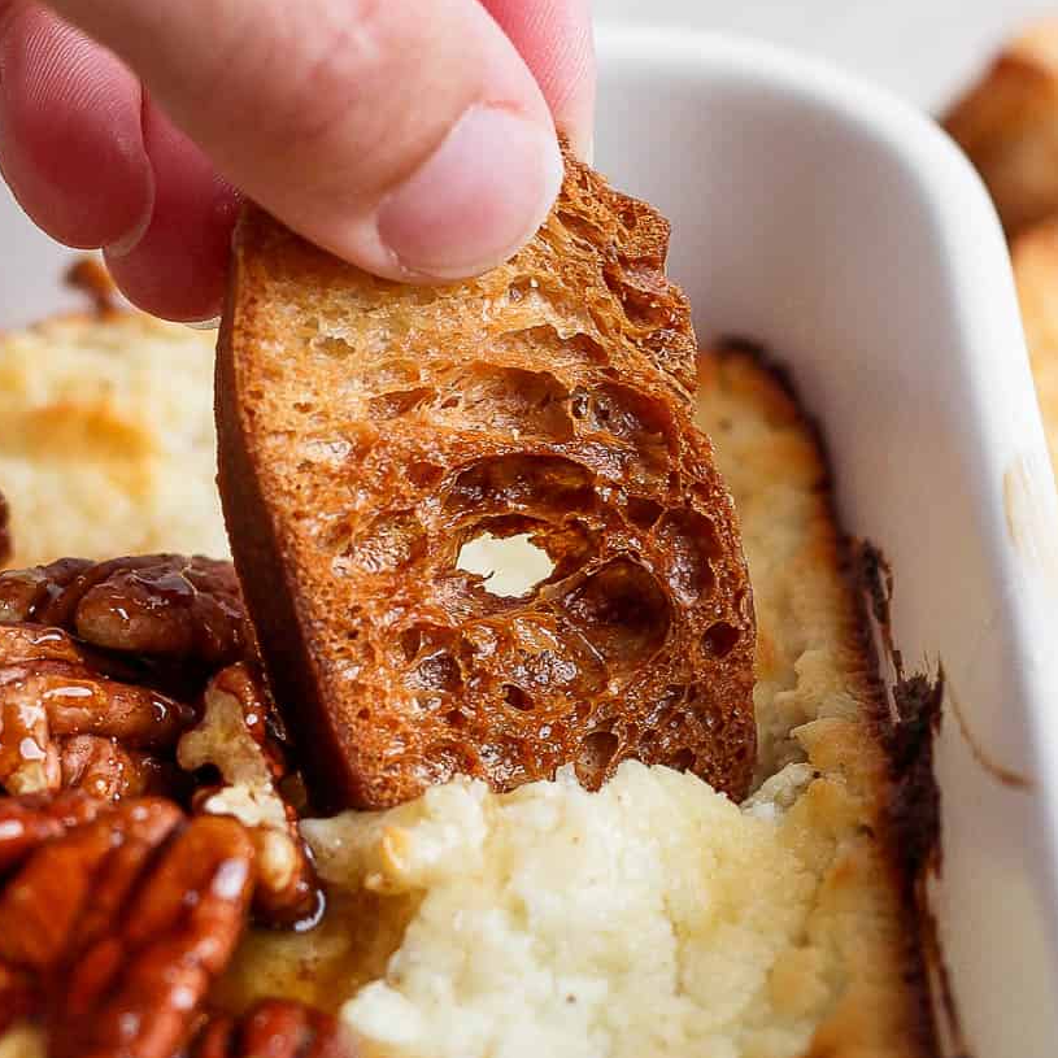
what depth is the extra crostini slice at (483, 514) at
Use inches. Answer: That's 11.8 in.
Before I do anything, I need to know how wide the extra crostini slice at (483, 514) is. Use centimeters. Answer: 4.0 cm wide.
